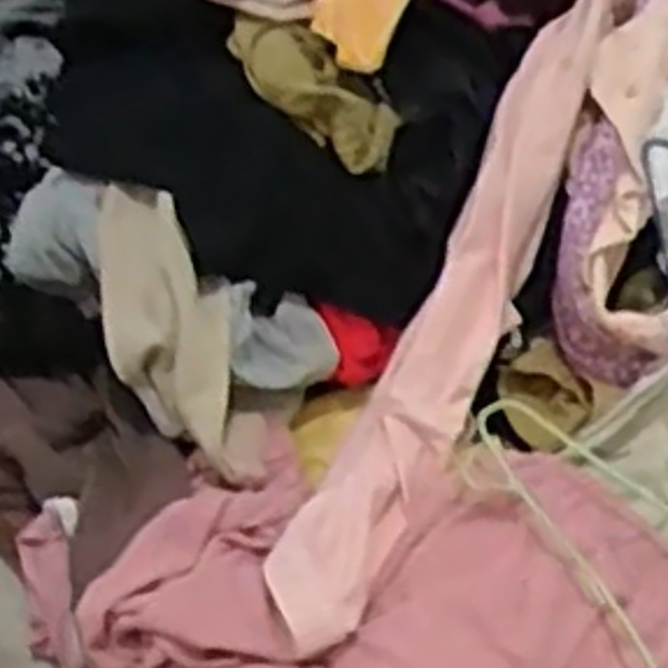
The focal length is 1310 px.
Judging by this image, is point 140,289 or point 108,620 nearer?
point 108,620

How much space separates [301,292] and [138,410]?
138mm

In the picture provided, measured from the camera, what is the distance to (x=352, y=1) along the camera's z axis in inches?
34.09

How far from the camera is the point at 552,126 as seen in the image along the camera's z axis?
89.4 cm

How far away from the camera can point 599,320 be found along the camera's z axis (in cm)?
84.9

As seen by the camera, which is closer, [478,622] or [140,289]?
[478,622]

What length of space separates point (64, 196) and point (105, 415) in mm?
149

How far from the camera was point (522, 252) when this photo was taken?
866 millimetres

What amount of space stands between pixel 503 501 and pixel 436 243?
7.49 inches

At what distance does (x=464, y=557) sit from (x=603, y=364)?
0.644 ft

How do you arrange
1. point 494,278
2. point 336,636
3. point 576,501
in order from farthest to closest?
point 494,278 > point 576,501 > point 336,636

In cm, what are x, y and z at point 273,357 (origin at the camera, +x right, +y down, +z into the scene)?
(-3.8, 1.5, 83.5)

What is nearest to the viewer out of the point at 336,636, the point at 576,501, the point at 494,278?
the point at 336,636

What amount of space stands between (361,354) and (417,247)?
80mm

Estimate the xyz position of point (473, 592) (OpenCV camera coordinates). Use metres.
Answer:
(0.076, 0.139, 0.707)

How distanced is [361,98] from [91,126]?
0.217 m

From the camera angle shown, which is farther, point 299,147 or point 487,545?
point 299,147

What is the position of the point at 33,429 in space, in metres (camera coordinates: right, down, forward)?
(-0.189, 0.060, 0.831)

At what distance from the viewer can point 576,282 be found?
84.9cm

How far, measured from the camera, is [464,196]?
2.830 feet

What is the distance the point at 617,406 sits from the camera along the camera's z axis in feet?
2.762

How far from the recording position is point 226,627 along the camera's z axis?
69.8 cm

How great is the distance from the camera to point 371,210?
0.810 m
